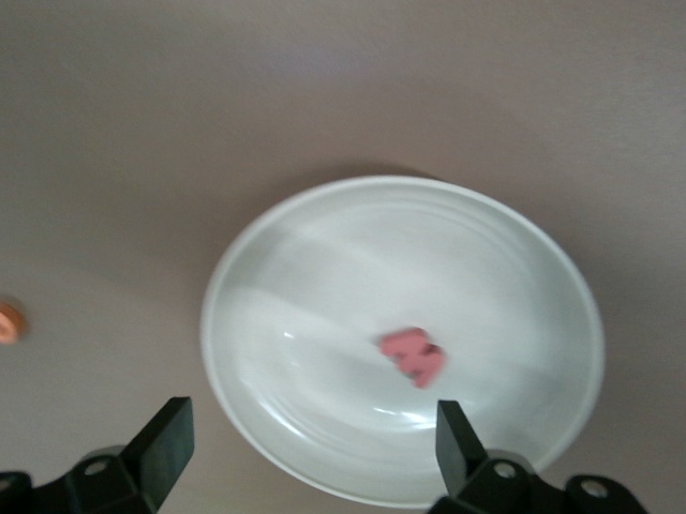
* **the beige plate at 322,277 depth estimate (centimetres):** 22
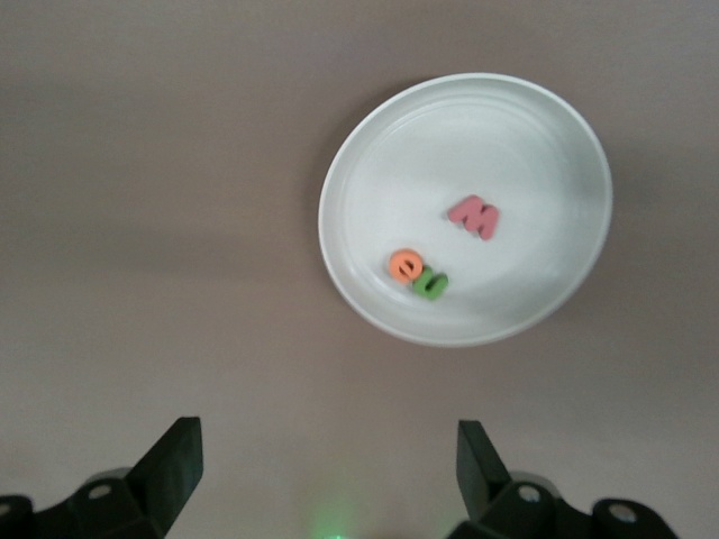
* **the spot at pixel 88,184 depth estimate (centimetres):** 32
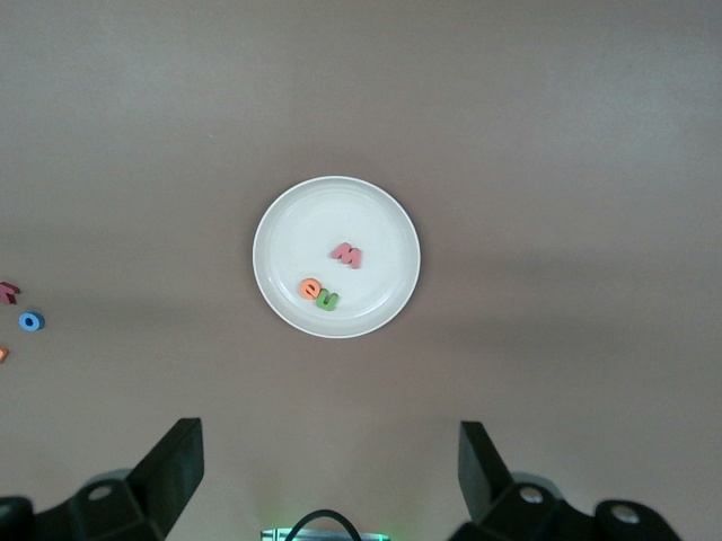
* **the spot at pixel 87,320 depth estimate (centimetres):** 56
